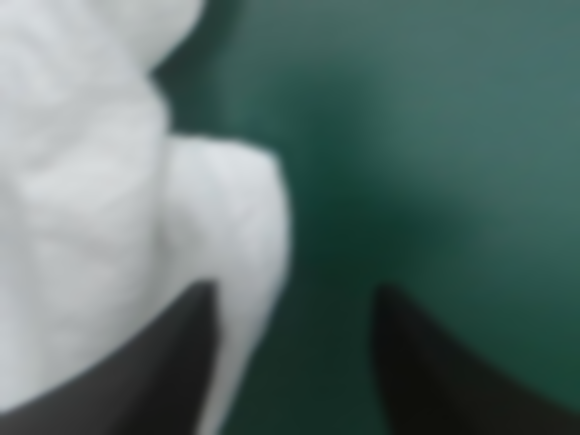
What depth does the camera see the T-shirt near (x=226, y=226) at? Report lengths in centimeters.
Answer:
12.2
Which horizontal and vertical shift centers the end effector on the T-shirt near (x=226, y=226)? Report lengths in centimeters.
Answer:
1.9 left, 2.3 up
